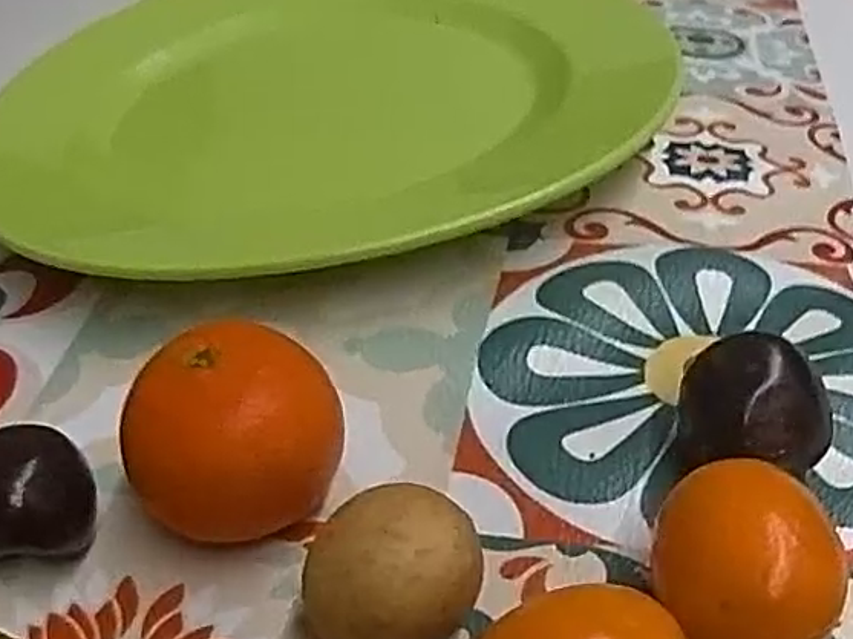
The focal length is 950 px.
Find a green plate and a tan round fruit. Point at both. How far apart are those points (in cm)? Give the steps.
Green plate: at (287, 114), depth ≈ 26.8 cm
Tan round fruit: at (389, 578), depth ≈ 13.5 cm
Offset in the image plane ≈ 13.4 cm
Depth offset = 26.8 − 13.5 = 13.3 cm
Total distance = √(offset in the image plane² + depth offset²) = √(13.4² + 13.3²) = 18.9 cm
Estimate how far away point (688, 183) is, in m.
0.247
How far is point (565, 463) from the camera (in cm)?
17.9
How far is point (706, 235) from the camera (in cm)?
23.1
